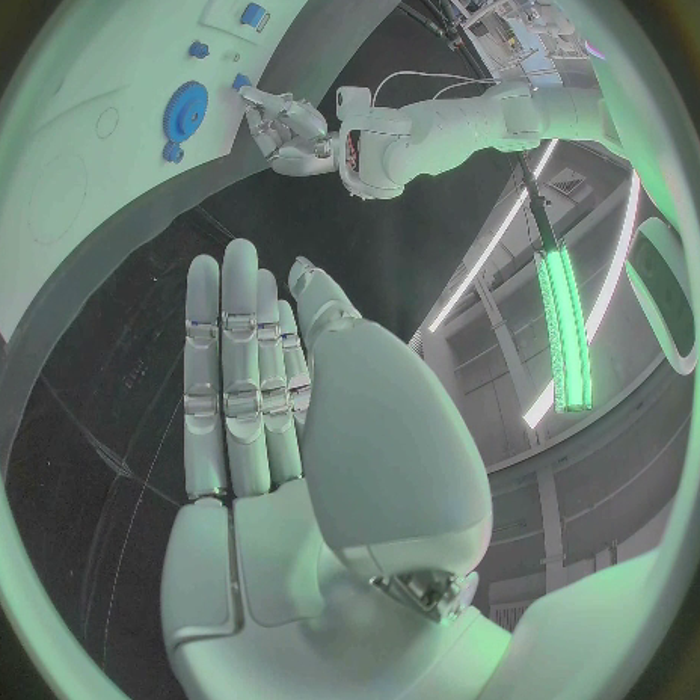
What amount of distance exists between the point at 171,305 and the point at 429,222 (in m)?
1.342

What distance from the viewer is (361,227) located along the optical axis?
1.045 m

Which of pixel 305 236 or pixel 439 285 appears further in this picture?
pixel 439 285

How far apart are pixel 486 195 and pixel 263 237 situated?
141.1 cm

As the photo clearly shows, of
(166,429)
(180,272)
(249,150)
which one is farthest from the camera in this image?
(180,272)

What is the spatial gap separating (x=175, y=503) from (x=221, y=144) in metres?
0.785

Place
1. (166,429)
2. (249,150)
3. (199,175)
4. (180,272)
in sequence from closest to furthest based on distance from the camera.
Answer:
1. (199,175)
2. (249,150)
3. (166,429)
4. (180,272)

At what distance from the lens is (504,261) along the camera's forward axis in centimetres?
283.3

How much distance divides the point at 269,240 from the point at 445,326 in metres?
2.934

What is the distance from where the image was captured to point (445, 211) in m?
1.071

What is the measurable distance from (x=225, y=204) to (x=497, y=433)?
3.064m

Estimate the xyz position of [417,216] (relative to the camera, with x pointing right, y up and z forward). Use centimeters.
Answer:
(39.5, 62.0, 106.4)

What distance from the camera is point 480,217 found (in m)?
1.119

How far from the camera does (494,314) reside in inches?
87.08

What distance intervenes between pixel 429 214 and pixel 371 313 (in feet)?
2.019

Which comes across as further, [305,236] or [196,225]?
[305,236]

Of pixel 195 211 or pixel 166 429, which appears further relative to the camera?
pixel 195 211

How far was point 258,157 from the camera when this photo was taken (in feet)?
1.281

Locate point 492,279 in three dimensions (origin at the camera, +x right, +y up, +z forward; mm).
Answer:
(2423, 953, 2930)

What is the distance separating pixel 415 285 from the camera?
1.298 m

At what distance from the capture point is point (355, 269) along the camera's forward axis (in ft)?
3.834

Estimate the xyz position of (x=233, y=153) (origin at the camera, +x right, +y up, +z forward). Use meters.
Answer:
(-0.216, 0.302, 0.280)

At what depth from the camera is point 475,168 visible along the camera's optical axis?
3.114ft
